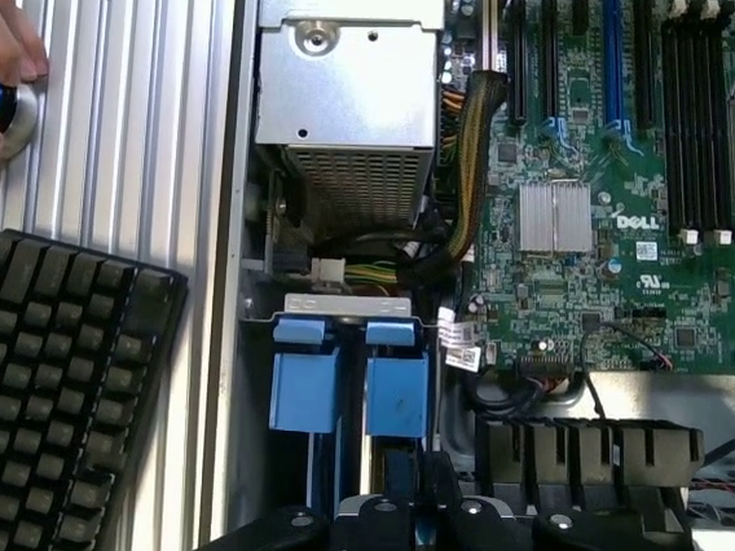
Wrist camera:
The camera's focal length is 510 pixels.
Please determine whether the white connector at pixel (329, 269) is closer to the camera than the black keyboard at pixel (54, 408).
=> yep
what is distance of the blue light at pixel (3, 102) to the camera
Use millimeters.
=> The camera is 330 mm from the blue light at pixel (3, 102).
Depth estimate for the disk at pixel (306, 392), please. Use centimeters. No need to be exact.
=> It's 17 cm away.
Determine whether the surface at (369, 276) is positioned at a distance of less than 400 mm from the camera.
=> yep
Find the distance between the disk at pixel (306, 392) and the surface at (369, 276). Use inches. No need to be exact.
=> Approximately 3 in.
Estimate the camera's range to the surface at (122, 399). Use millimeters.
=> 304 mm, roughly.
